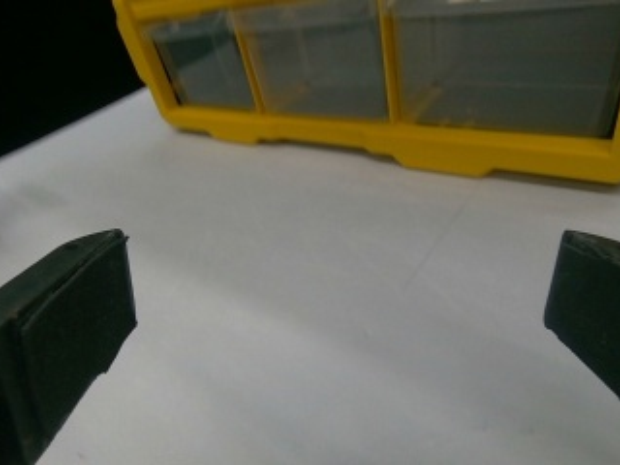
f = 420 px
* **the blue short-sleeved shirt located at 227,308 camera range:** Not in frame
